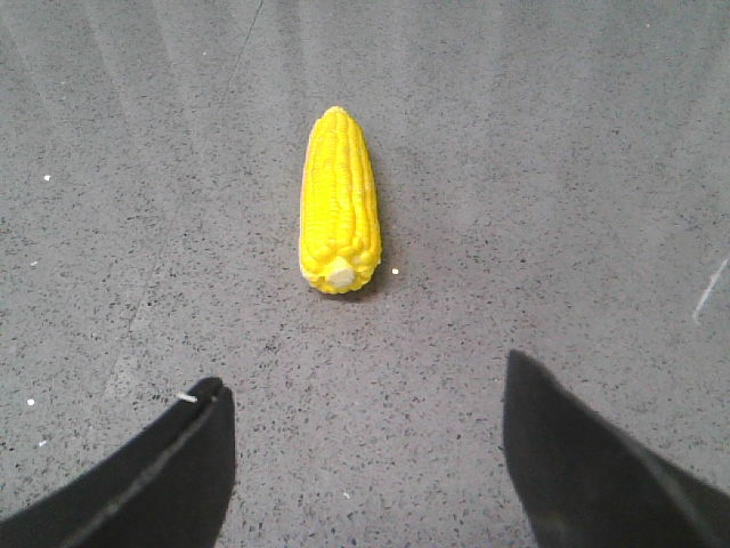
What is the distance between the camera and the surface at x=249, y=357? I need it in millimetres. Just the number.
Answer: 314
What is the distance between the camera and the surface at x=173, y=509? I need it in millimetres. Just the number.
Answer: 84
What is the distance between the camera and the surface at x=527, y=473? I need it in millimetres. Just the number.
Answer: 104
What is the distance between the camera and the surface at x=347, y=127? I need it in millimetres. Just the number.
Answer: 400
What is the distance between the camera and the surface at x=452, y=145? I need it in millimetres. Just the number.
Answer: 453
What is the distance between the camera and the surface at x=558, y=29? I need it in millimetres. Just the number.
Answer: 593
